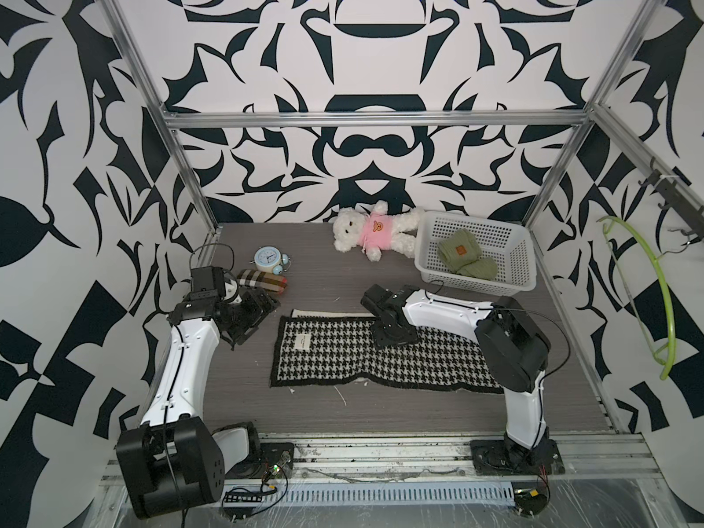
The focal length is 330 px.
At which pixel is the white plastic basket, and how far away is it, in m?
(492, 255), 1.126 m
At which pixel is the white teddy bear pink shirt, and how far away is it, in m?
(376, 230), 1.093 m
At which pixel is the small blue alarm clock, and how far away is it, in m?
(266, 258), 1.065 m
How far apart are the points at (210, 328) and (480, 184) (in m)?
0.965
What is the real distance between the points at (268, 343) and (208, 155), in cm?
60.7
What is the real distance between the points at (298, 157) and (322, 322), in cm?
52.3
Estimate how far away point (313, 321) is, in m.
0.963
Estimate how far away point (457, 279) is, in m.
0.988
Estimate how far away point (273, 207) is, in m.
1.197
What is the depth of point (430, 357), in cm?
90.4
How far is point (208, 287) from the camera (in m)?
0.635
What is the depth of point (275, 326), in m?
0.959
